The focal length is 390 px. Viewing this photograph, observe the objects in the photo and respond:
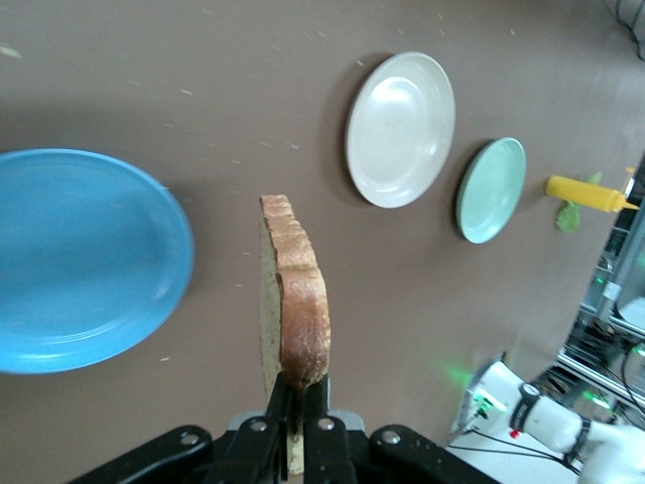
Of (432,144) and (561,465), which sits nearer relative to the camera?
(432,144)

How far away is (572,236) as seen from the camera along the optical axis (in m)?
1.178

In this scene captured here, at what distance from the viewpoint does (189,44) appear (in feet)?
1.114

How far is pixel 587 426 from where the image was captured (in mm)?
966

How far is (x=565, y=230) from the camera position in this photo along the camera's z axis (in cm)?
109.1

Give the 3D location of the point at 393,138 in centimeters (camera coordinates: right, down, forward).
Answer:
(9.1, -14.5, 52.8)

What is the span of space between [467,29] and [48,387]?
2.194 feet

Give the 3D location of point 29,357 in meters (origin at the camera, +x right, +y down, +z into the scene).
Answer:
(-0.257, 0.097, 0.335)

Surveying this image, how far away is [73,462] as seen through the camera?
16.37 inches

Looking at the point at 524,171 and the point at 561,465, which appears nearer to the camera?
the point at 524,171

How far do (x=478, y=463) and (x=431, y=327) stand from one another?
61.0cm

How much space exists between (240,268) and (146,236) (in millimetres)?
121

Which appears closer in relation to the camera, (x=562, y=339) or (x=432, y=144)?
(x=432, y=144)

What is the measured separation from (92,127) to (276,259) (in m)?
0.260

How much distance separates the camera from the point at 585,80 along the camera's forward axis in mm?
844

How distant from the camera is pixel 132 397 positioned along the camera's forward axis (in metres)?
0.433

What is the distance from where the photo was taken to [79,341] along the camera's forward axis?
0.361 metres

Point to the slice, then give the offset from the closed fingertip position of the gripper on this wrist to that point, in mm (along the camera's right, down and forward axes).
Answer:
[293, 293], offset (-1, -46, -32)
